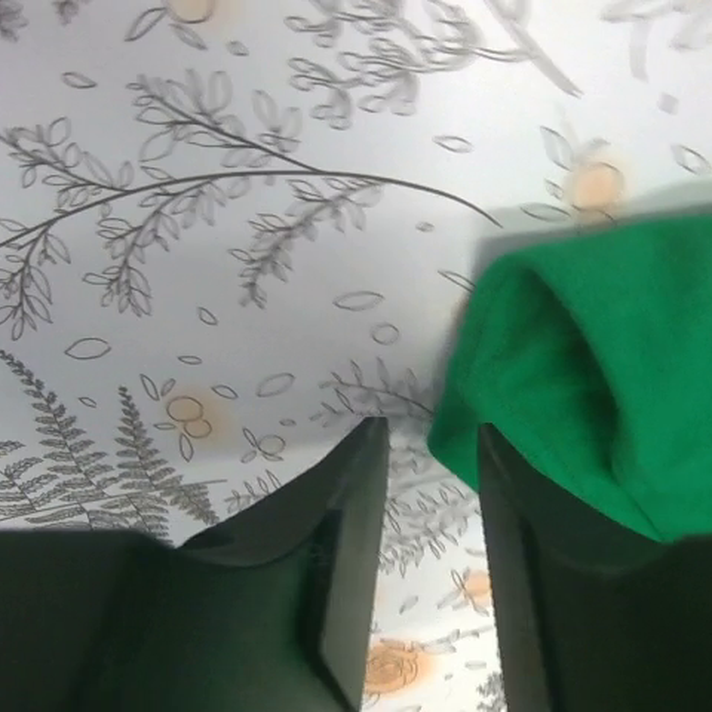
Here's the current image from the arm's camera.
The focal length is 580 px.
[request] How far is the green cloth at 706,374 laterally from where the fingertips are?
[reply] That's 0.068 metres to the right.
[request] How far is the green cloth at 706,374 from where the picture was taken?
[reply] 0.141 metres or so.
